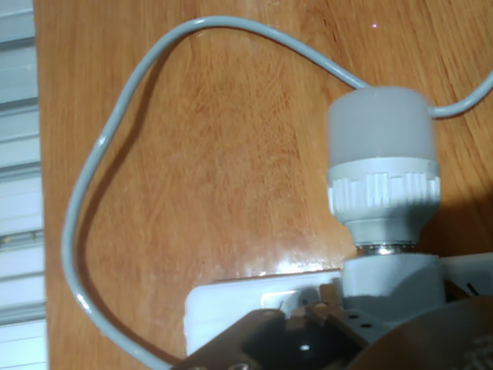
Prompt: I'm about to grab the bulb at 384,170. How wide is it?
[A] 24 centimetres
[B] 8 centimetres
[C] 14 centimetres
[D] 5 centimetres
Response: D

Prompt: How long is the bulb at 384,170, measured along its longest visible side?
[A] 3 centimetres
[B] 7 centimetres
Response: B

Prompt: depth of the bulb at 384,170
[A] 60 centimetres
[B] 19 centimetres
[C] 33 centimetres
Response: B

